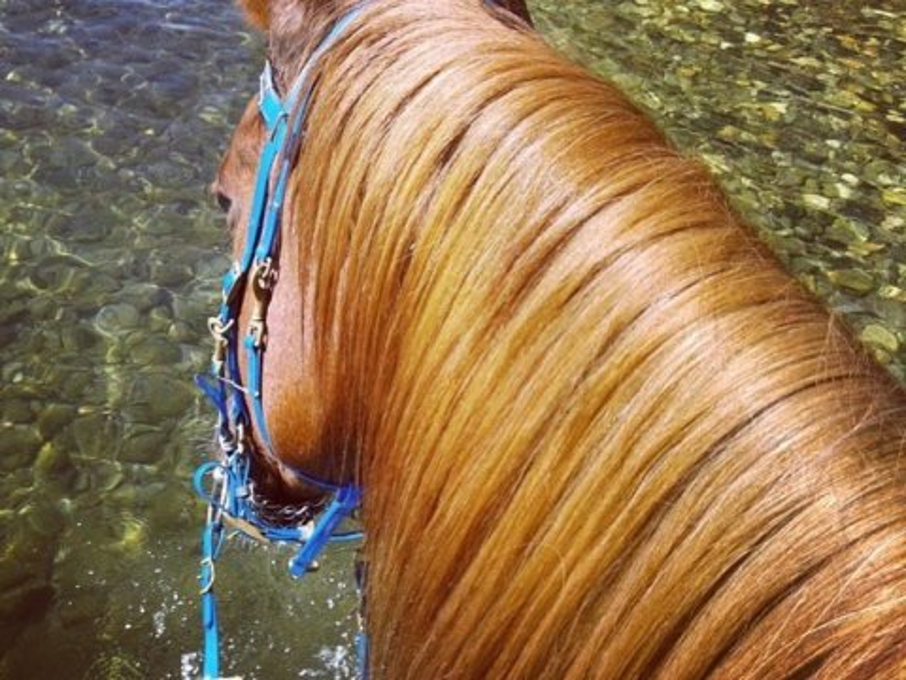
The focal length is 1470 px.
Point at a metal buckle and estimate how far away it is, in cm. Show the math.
Pixel: (261, 299)
Edge pixels: (255, 346), (268, 257)
Size in pixels = √((268 − 255)² + (346 − 257)²) = 90 px
Actual size ≈ 7.9 cm
Depth = focal length × actual size / size in pixels = 1470 × 7.9 / 90 = 129.0 cm
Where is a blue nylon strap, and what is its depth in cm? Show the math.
Pixel: (325, 529)
Edge pixels: (293, 575), (355, 488)
Size in pixels = √((355 − 293)² + (575 − 488)²) = 107 px
Actual size ≈ 10.7 cm
Depth = focal length × actual size / size in pixels = 1470 × 10.7 / 107 = 147.0 cm
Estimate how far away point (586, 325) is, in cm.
101.7
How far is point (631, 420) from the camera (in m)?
0.992
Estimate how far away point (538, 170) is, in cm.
106.1
